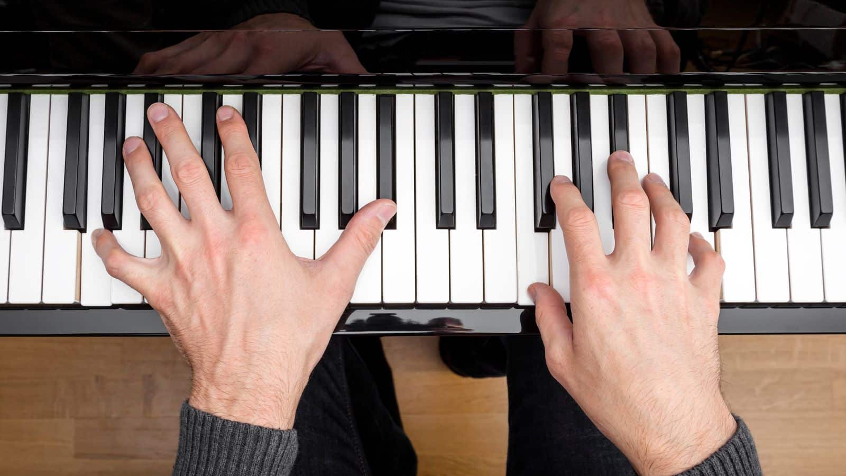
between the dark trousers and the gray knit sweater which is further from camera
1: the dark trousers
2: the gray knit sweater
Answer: 1
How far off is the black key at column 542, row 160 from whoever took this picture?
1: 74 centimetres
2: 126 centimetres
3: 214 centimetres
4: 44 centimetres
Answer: 4
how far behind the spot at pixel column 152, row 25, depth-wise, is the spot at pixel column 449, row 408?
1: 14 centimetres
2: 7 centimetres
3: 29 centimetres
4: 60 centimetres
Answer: 3
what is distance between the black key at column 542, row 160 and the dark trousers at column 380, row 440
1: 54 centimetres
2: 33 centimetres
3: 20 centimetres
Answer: 2
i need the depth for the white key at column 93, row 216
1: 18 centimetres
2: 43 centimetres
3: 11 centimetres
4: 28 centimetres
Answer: 2
